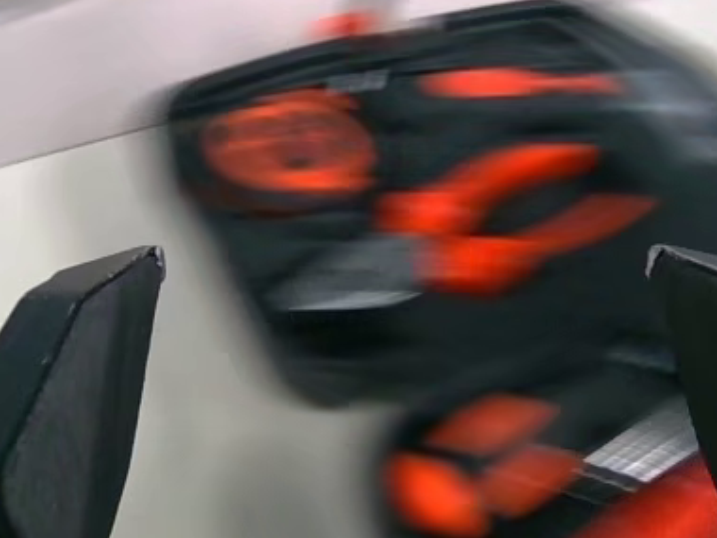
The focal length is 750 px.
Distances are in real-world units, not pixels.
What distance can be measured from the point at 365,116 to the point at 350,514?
12.7 centimetres

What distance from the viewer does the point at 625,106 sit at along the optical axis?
268 mm

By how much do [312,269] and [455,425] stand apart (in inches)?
2.24

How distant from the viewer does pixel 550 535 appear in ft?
0.538

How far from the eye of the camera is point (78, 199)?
243 millimetres

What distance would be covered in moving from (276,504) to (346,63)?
154mm

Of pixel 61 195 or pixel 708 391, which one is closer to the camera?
pixel 708 391

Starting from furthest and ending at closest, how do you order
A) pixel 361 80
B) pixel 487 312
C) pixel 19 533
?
1. pixel 361 80
2. pixel 487 312
3. pixel 19 533

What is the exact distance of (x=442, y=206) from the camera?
219 mm

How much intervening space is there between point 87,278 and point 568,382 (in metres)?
0.137

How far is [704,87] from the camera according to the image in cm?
29.2

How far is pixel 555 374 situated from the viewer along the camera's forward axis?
7.53 inches

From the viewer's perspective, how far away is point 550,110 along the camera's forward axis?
0.849 feet

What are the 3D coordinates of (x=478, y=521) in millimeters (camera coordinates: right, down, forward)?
(26, 55, 164)

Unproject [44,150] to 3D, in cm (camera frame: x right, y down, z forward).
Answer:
(-11.1, -4.2, 26.0)

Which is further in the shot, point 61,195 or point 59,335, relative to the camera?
point 61,195

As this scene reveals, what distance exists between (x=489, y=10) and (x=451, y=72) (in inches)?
2.05

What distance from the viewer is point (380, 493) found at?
6.90 inches

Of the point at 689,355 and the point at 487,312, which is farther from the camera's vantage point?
the point at 487,312

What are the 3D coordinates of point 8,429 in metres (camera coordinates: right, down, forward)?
(-0.029, 0.013, 0.062)

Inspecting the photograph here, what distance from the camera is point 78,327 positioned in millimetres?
74

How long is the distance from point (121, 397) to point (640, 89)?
0.819ft

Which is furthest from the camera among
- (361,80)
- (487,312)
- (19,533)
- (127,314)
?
(361,80)
